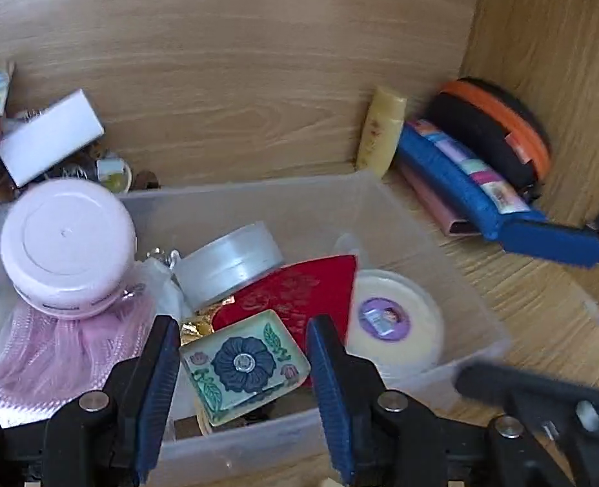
Q: Range to pixel (132, 241) in m? Just the number.
A: 0.160
Q: From where the camera stands, is pixel (311, 272) or pixel (361, 365) closer?
A: pixel (361, 365)
Q: Determine the distance from pixel (311, 272) to pixel (361, 365). Answer in m. Just the number.
A: 0.107
Q: What depth does the camera see pixel (468, 265) at in m? Just the number.
A: 0.359
Q: What's the camera's distance to pixel (336, 486) in m? Just the number.
A: 0.167
Q: Depth estimate for pixel (494, 53), please. Answer in m. Just the number.
A: 0.403
Q: how far away is pixel (537, 150) from the camera in this shot
Answer in m. Just the number.
A: 0.351
